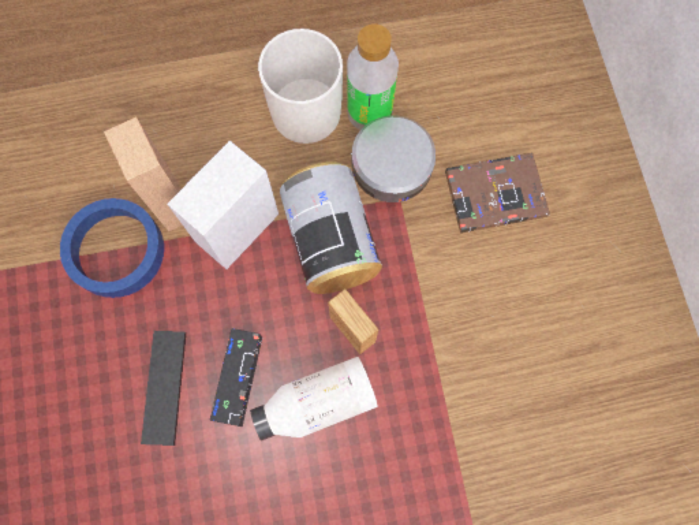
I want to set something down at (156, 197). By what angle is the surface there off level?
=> About 90 degrees.
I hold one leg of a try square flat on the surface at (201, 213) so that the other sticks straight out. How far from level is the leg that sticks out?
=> About 90 degrees.
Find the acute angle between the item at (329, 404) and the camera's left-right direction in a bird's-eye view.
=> About 21 degrees.
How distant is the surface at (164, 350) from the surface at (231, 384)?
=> About 79 millimetres.
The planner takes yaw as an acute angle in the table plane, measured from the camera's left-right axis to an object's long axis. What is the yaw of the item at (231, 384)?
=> About 79 degrees.
